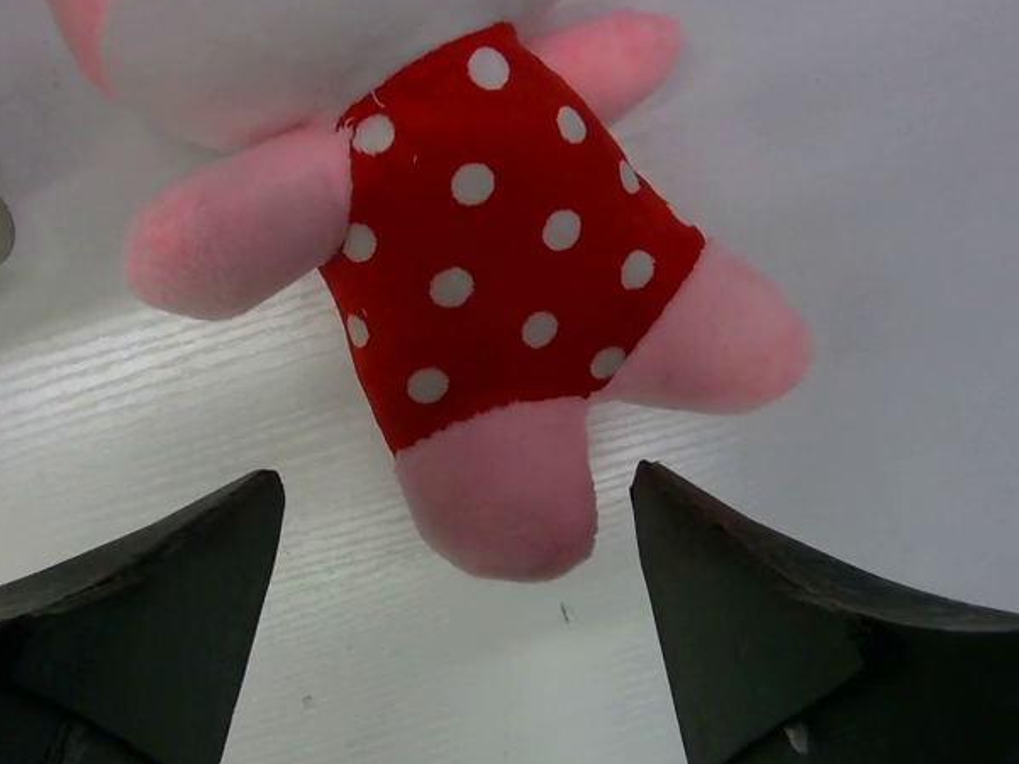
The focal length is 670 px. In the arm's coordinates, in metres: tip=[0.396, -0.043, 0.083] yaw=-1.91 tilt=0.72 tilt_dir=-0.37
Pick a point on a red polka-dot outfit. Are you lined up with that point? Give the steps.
Red polka-dot outfit: pixel (507, 263)
Where the gripper would land if it went straight down: (456, 480)
Gap right in the picture ≈ 0.012 m
Gap up in the picture ≈ 0.047 m
Picture right, in the arm's axes = (cos(yaw), sin(yaw)) = (cos(-1.91), sin(-1.91)) = (-0.333, -0.943)
Picture up, in the arm's axes = (-sin(yaw), cos(yaw)) = (0.943, -0.333)
Move = gap right * picture right + gap up * picture up = 0.012 * (-0.333, -0.943) + 0.047 * (0.943, -0.333) = (0.040, -0.027) m
Target = tip + move = (0.396, -0.043) + (0.040, -0.027) = (0.436, -0.070) m
Length of the move = sqrt(0.040^2 + (-0.027)^2) = 0.048 m
Lined up (within 0.02 m)? 0.048 >= 0.02, so no
